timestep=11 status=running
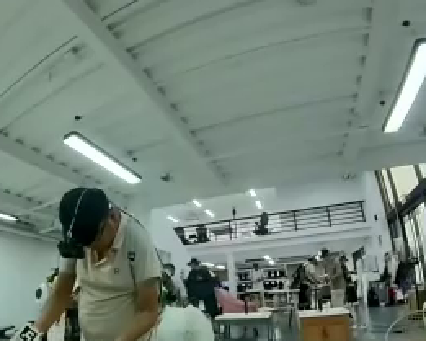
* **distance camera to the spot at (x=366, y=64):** 1.9 metres
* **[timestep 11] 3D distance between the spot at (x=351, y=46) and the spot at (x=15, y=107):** 2.9 metres
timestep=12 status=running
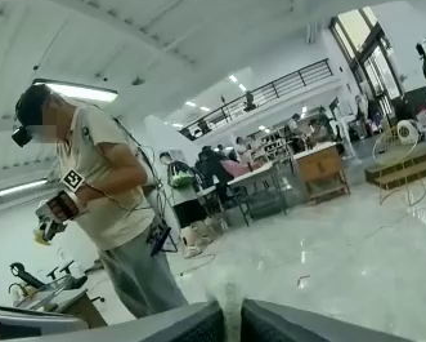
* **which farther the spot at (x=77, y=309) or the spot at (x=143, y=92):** the spot at (x=143, y=92)
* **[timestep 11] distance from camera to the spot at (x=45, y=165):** 2.7 metres
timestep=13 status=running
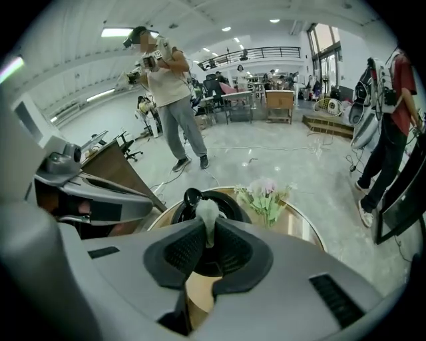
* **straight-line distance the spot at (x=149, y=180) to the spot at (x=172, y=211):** 1.2 metres
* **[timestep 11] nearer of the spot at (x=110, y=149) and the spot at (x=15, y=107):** the spot at (x=15, y=107)
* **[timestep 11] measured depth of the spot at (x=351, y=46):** 1.8 metres
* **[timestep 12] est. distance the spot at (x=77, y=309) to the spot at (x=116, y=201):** 0.5 metres
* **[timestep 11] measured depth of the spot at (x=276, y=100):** 2.3 metres
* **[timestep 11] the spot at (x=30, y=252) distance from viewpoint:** 4.5 metres
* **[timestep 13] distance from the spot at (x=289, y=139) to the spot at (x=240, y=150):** 0.8 metres
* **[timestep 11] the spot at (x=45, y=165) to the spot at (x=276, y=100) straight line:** 2.7 metres
